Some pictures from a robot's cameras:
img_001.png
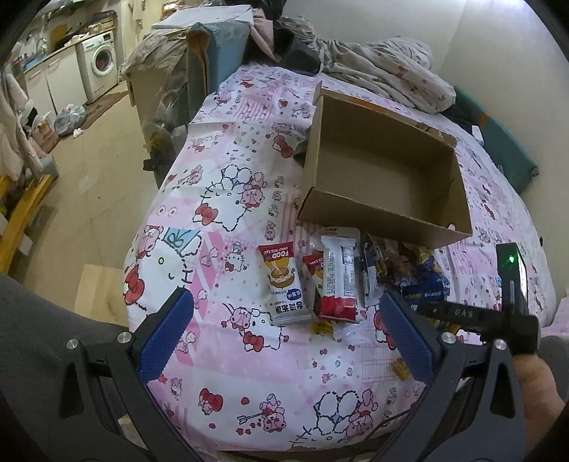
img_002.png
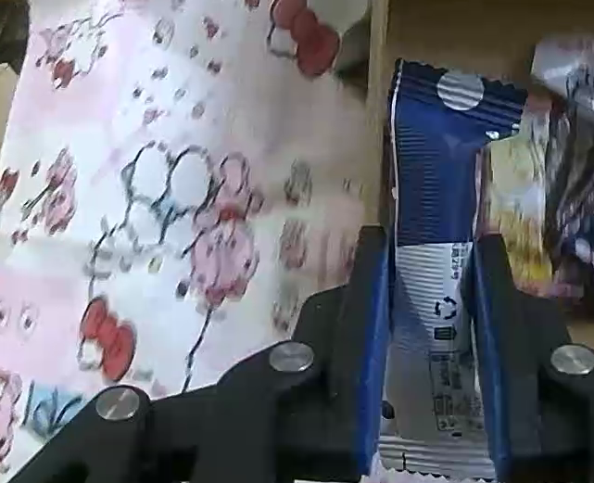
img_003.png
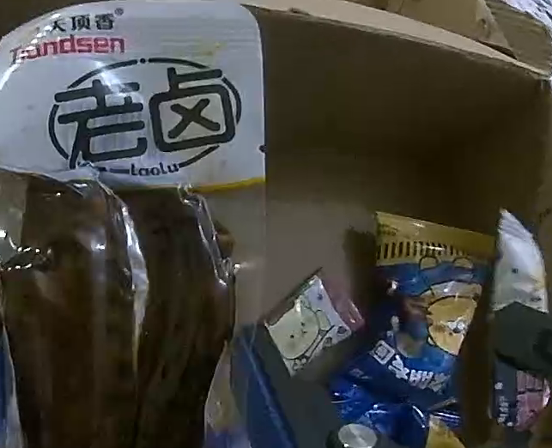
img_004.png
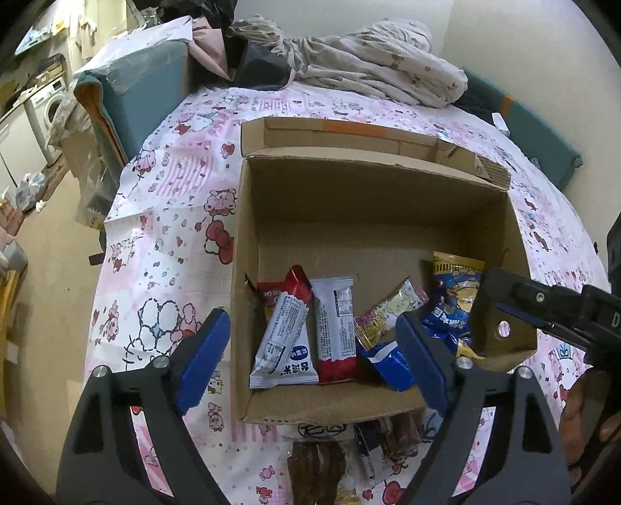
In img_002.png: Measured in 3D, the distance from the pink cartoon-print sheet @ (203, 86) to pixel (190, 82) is 0.4 inches.
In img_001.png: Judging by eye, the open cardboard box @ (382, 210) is 9.6 inches from the camera.
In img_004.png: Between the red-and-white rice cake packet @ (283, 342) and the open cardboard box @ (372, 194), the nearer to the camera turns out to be the red-and-white rice cake packet.
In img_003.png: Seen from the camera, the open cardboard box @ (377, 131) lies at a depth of 11.0 inches.
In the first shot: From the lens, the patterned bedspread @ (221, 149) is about 15.3 inches away.
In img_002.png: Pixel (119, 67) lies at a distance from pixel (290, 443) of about 12.4 inches.
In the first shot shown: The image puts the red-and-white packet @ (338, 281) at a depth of 8.9 inches.
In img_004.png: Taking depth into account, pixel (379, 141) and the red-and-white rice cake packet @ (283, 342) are 12.4 inches apart.
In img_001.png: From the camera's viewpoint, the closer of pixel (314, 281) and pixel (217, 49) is pixel (314, 281).
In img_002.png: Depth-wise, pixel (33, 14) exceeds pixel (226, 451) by 11.9 inches.
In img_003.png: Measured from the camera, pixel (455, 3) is 12.4 inches away.
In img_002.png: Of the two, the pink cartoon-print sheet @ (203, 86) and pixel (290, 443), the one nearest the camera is pixel (290, 443).
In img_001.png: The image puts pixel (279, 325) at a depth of 9.2 inches.
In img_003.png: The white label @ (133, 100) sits 4.5 inches from the camera.
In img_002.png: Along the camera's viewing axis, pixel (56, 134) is 13.3 inches out.
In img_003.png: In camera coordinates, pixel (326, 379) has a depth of 9.5 inches.
